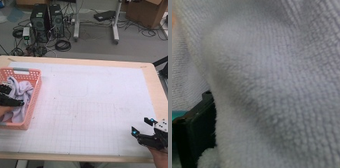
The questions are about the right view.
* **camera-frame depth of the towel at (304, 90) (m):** 0.05
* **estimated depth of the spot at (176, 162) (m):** 0.07
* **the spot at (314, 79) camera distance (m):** 0.05
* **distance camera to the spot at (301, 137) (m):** 0.05
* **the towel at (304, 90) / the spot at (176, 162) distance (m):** 0.06
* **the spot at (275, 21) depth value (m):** 0.06
